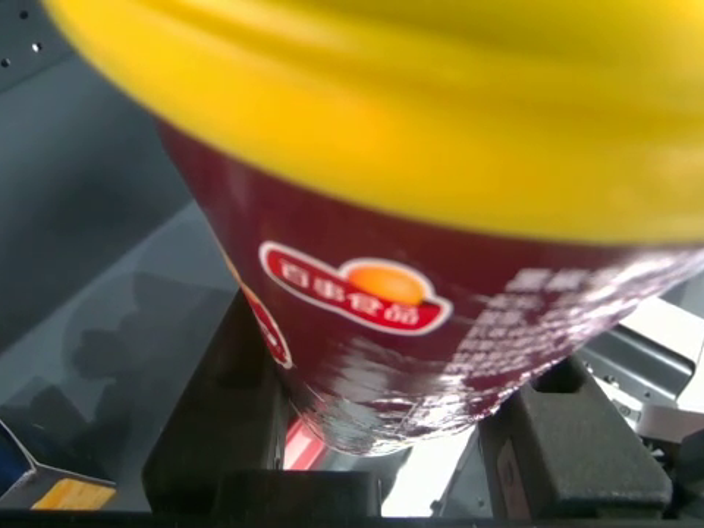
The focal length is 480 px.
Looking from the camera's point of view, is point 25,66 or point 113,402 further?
point 25,66

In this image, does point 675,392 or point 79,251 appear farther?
point 675,392

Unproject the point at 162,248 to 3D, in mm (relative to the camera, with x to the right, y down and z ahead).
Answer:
(-109, -9, 271)

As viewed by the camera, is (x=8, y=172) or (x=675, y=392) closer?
(x=8, y=172)

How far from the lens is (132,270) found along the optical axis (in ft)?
0.855

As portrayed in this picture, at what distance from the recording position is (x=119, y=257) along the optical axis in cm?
26.4

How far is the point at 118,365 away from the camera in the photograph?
9.16 inches

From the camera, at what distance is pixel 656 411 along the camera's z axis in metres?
0.434

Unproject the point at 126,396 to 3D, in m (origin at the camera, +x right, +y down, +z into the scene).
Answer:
(-0.109, 0.064, 0.226)

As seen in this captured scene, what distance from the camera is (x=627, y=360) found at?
0.478m

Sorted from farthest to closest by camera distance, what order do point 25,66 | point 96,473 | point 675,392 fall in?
point 675,392 → point 25,66 → point 96,473

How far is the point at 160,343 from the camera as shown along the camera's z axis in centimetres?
24.4

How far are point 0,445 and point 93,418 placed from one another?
0.301 ft

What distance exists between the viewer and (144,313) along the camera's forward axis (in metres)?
0.250

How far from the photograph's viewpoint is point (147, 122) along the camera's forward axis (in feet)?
1.045

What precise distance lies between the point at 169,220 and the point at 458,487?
308mm

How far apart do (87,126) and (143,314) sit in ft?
0.476

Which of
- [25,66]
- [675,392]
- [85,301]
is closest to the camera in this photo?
[85,301]

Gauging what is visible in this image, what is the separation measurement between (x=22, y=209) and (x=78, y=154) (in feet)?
0.159

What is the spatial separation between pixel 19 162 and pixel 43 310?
0.105 metres

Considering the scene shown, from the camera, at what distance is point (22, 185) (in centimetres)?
27.6

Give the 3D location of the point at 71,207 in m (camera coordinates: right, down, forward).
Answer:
(-0.165, -0.033, 0.275)

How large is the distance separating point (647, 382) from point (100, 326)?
48.8 centimetres
